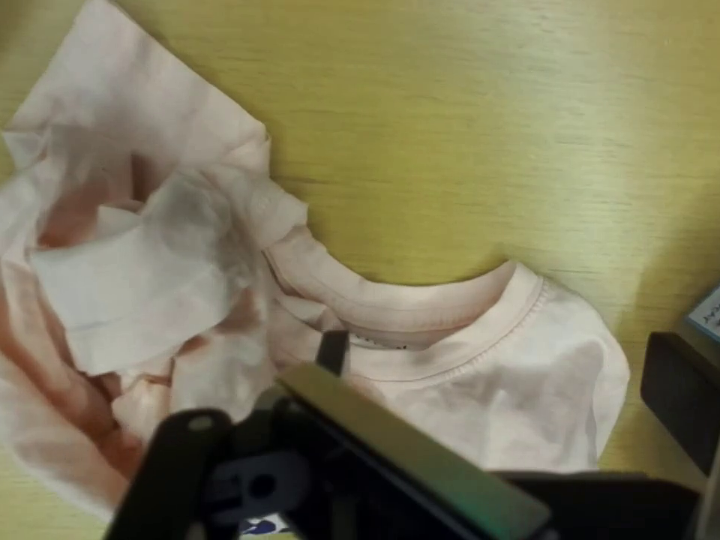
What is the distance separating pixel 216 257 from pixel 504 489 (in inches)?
5.54

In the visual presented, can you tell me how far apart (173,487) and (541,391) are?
8.26 inches

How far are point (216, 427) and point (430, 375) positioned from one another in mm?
173

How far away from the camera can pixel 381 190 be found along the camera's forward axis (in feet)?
0.91

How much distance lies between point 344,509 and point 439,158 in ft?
0.68

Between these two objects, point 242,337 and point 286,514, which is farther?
point 242,337

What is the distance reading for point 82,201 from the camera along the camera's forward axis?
0.24 metres

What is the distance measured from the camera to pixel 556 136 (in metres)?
0.27

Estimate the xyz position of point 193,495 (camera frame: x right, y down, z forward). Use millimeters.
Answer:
(-25, 35, 87)

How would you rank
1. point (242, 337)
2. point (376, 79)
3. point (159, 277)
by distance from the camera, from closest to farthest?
point (159, 277) → point (242, 337) → point (376, 79)

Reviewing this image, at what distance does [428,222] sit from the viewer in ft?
0.93

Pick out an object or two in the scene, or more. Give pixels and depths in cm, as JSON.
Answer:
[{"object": "crumpled pale pink shirt", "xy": [484, 409], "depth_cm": 25.6}]

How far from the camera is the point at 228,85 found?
266 mm

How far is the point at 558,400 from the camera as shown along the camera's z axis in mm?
259

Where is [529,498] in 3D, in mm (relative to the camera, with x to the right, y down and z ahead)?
(24, 32, 76)

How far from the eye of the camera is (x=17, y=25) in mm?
260

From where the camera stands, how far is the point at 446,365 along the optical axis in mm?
267

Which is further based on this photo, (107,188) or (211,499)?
(107,188)
